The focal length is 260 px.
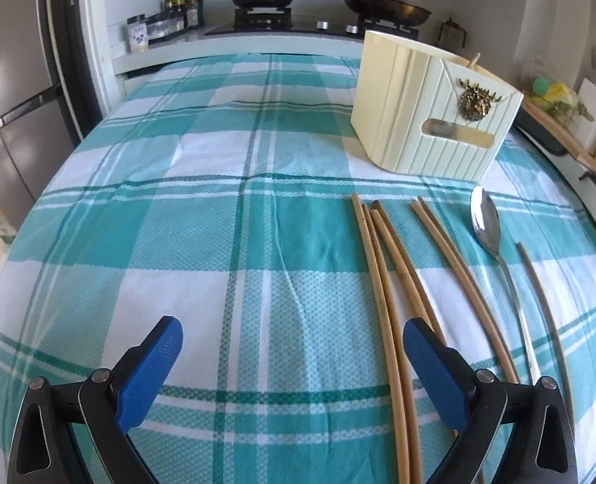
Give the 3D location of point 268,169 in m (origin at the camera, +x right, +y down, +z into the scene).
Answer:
(-0.027, -0.066, 0.233)

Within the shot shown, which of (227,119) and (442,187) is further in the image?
(227,119)

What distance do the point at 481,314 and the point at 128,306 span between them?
0.240 m

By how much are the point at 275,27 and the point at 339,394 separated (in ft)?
2.901

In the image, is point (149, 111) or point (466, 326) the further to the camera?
point (149, 111)

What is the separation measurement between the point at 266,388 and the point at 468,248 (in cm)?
18.9

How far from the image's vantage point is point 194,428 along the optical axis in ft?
0.340

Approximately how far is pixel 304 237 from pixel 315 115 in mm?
202

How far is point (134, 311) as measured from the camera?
141 millimetres

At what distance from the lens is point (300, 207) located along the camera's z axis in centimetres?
20.6

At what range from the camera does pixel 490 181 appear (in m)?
0.265

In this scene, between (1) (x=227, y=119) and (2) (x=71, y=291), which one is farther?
(1) (x=227, y=119)

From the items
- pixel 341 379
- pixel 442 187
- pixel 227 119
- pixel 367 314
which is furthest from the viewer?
pixel 227 119

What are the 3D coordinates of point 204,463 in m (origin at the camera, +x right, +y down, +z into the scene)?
(-0.046, 0.111, 0.092)

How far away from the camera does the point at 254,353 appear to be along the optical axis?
13.4 centimetres

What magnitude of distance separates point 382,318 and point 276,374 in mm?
70

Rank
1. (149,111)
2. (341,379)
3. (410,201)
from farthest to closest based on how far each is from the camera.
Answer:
(149,111)
(410,201)
(341,379)

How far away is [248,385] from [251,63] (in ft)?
1.939

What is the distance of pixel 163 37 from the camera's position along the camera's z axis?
1.763 ft

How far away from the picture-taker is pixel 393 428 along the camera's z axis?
110mm

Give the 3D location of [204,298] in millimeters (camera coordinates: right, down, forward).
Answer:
(-57, 34, 152)

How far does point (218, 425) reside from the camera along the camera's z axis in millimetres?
106

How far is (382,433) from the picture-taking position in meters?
0.108
